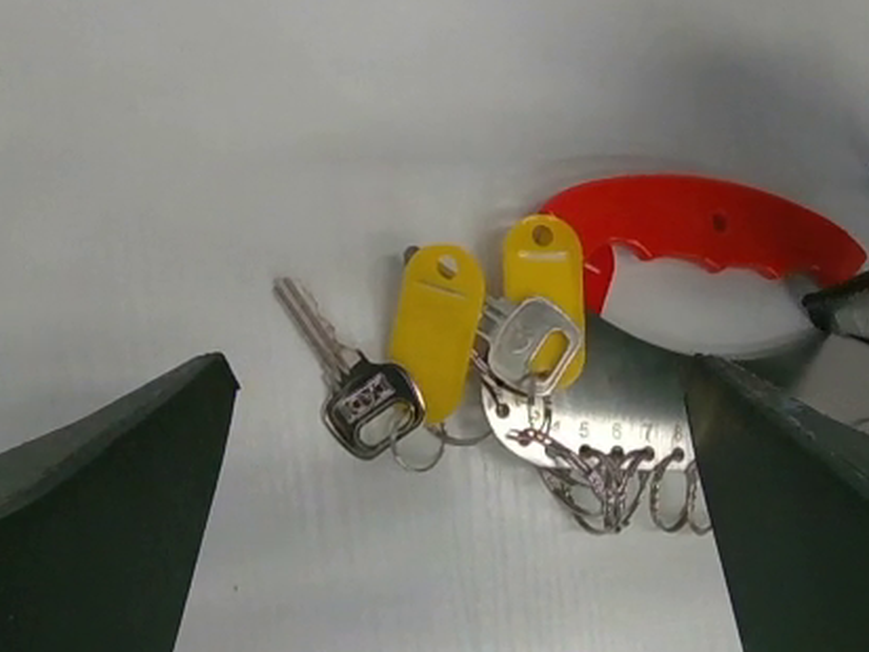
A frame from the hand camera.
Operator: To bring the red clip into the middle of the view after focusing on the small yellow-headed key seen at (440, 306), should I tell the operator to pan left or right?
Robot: right
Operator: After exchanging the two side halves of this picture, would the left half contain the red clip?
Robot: yes
